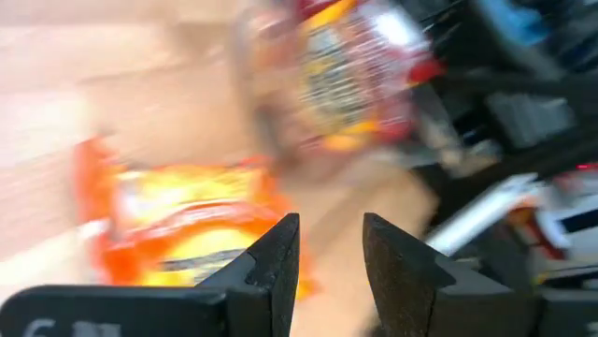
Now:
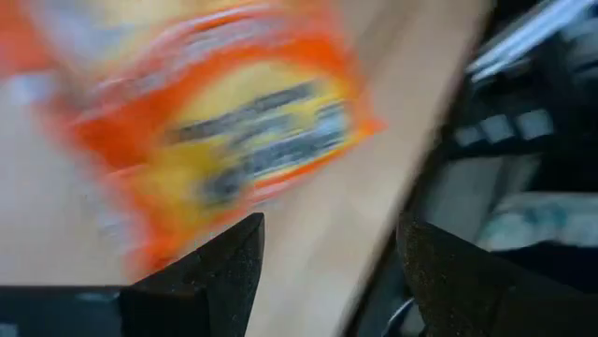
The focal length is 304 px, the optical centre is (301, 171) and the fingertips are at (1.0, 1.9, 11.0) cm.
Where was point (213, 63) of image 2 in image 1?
[197, 226]
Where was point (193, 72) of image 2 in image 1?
[184, 230]
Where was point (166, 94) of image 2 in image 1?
[165, 240]
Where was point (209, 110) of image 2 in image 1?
[188, 253]
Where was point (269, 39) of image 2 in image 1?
[237, 217]
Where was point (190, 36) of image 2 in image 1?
[189, 210]
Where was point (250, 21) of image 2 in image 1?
[228, 206]
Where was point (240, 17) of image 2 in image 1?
[222, 204]
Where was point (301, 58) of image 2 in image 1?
[255, 229]
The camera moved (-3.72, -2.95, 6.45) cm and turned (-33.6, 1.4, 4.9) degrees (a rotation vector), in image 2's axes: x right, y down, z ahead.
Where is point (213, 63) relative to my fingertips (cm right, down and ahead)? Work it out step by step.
Match in image 1: (197, 226)
Lens distortion: small
With the camera's turn undone = (197, 226) rotated by (33.6, -1.4, -4.9) degrees = (179, 50)
Shift in x = 179 - 213 = -34 px
Pixels from centre = 179 - 301 = -122 px
Depth = (focal length · move right - pixels from centre · move ahead) / shift = (304 · (-3.72) - (-122) · 6.45) / (-34) = (-1130.88 - (-786.9)) / (-34) = -343.98 / (-34) = 10.1 cm
Right of the camera = (x - centre x) · depth / focal length = (213 - 301) · 10.1 / 304 = -2.9 cm
Down from the camera = (y - centre y) · depth / focal length = (63 - 171) · 10.1 / 304 = -3.6 cm
Offset = (right, down, depth) - fingertips = (-2.9, -3.6, 10.1) - (1.0, 1.9, 11.0) = (-3.9, -5.5, -0.9) cm
Is that point where the fingertips would close? no
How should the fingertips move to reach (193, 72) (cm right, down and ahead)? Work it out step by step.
Match in image 1: (184, 230)
Lens distortion: small
With the camera's turn undone = (184, 230) rotated by (33.6, -1.4, -4.9) degrees = (166, 56)
Shift in x = 166 - 193 = -27 px
Pixels from centre = 166 - 301 = -135 px
Depth = (focal length · move right - pixels from centre · move ahead) / shift = (304 · (-3.72) - (-135) · 6.45) / (-27) = (-1130.88 - (-870.75)) / (-27) = -260.13 / (-27) = 9.6 cm
Right of the camera = (x - centre x) · depth / focal length = (193 - 301) · 9.6 / 304 = -3.4 cm
Down from the camera = (y - centre y) · depth / focal length = (72 - 171) · 9.6 / 304 = -3.1 cm
Offset = (right, down, depth) - fingertips = (-3.4, -3.1, 9.6) - (1.0, 1.9, 11.0) = (-4.4, -5.0, -1.4) cm
Is that point where the fingertips would close? no
